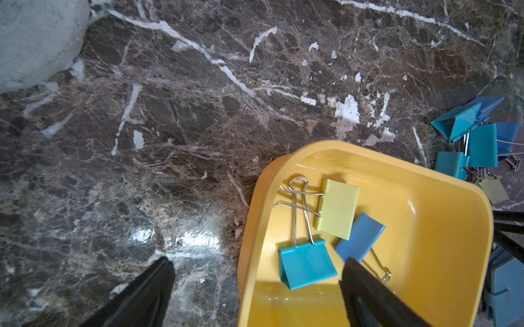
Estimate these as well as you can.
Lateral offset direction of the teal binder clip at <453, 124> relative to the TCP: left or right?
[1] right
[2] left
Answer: 1
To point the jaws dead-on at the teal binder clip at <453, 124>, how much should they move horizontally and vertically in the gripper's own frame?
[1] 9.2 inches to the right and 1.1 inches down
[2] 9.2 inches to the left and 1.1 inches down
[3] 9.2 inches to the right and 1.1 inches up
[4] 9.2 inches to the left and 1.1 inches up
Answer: 3
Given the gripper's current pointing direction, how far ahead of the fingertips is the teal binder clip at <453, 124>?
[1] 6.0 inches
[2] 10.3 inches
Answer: 1
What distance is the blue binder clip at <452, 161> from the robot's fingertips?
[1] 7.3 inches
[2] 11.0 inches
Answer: 2
